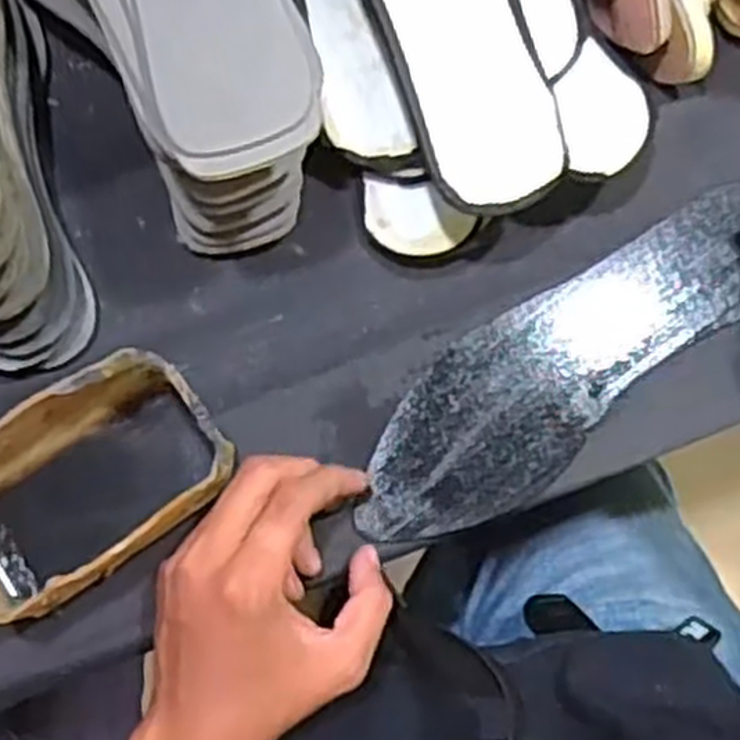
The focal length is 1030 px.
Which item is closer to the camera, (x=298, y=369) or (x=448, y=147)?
(x=448, y=147)

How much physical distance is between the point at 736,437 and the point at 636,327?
2.966 ft

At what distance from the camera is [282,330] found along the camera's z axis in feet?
1.665

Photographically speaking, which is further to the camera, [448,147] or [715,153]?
[715,153]

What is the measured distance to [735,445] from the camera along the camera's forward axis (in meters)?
1.338

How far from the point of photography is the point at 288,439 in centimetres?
48.8

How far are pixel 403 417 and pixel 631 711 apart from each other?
172 millimetres

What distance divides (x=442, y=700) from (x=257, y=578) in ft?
0.448

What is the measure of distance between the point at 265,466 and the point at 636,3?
267mm

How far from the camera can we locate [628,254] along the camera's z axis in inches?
20.33

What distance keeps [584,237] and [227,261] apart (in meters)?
0.174

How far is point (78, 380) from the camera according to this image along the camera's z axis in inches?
16.71

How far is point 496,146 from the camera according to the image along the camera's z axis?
0.456 m

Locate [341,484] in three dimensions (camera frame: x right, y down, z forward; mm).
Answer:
(-13, 51, 448)

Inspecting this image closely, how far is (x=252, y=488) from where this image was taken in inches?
17.42

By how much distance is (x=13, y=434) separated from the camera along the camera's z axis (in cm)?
43.7

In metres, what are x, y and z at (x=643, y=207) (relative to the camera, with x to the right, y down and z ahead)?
(0.133, -0.078, 0.521)

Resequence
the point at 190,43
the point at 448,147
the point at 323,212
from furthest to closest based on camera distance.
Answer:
the point at 323,212 → the point at 448,147 → the point at 190,43

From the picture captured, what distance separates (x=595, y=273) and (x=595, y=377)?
0.052 meters

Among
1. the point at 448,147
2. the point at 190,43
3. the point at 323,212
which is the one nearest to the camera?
the point at 190,43

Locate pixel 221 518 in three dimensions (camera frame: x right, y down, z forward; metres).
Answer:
(-0.064, 0.064, 0.435)

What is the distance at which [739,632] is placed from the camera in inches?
23.09

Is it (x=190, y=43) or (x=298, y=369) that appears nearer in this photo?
(x=190, y=43)
